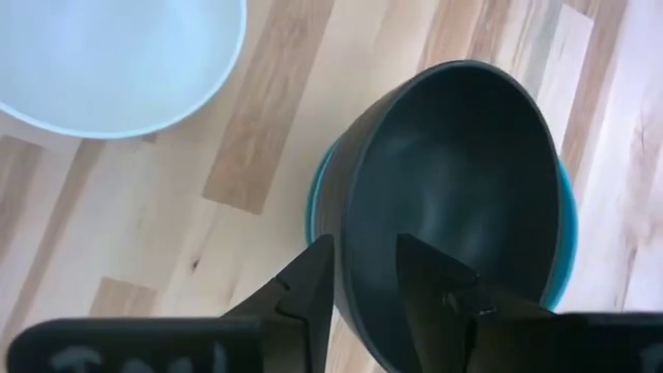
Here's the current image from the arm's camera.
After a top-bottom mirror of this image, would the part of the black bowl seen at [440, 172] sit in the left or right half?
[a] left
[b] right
[b] right
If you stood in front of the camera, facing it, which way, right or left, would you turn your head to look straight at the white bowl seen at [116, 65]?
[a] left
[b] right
[b] right
